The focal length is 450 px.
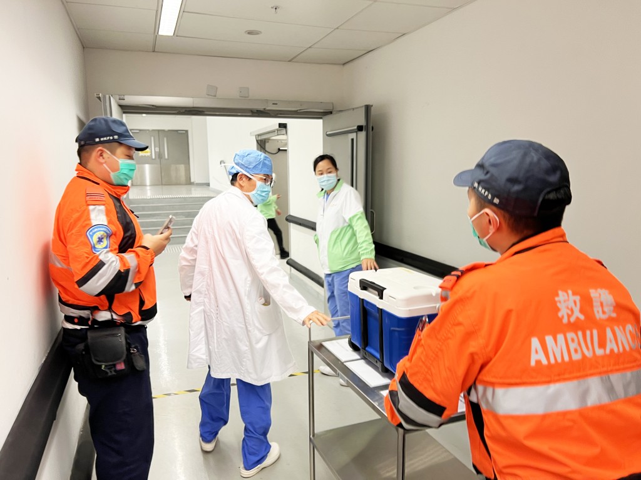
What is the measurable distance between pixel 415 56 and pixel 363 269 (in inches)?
64.6

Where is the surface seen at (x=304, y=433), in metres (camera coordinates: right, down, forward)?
(-0.09, 1.15, 2.67)

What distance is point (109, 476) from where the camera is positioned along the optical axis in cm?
183

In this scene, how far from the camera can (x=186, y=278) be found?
2418 mm

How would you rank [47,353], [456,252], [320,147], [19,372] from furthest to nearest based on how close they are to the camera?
[320,147]
[456,252]
[47,353]
[19,372]

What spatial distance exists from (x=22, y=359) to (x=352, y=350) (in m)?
1.16

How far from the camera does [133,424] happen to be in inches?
72.1

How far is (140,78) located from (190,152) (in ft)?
35.1

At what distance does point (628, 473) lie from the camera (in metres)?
0.93

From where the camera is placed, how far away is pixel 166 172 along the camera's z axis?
14.3 m

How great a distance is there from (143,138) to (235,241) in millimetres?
12987

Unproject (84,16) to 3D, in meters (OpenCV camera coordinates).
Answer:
(-1.50, -1.42, 2.86)

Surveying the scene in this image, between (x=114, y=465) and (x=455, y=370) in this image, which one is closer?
(x=455, y=370)

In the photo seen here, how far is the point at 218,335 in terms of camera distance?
2.24 m

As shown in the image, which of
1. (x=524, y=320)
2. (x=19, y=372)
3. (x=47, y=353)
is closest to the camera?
(x=524, y=320)

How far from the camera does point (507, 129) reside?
2.59m

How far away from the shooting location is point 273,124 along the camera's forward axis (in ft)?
21.7

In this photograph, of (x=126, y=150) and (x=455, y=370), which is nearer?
(x=455, y=370)

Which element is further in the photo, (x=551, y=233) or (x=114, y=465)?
(x=114, y=465)

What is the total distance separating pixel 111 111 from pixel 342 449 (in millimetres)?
2952

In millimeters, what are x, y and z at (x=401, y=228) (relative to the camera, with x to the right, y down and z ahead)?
(668, -95, 3703)

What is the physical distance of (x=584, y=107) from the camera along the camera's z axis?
83.7 inches

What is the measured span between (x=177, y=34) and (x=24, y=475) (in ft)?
9.80
